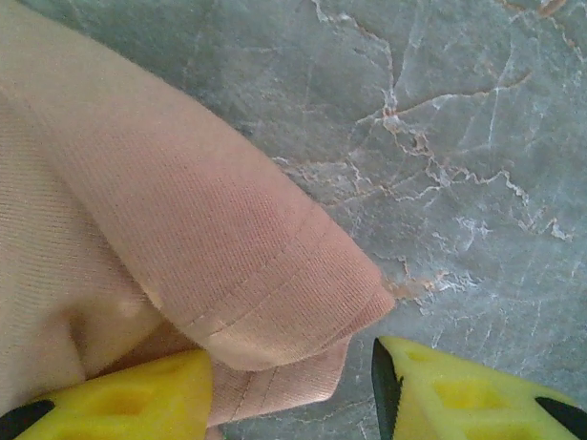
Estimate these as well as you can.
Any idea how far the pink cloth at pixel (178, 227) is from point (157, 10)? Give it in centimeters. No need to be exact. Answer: Best guess: 4cm.
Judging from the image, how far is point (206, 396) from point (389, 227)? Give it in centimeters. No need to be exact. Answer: ~7cm
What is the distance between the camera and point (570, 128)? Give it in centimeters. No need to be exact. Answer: Looks like 12cm.
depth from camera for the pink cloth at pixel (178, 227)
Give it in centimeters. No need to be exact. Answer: About 7cm.
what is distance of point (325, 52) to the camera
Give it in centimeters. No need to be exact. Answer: 8cm from the camera.
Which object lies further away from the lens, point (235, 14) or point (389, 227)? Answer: That would be point (389, 227).
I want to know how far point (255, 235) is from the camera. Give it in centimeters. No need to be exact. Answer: Roughly 7cm from the viewpoint.
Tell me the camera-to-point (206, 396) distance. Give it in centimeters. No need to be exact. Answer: Maybe 9cm.
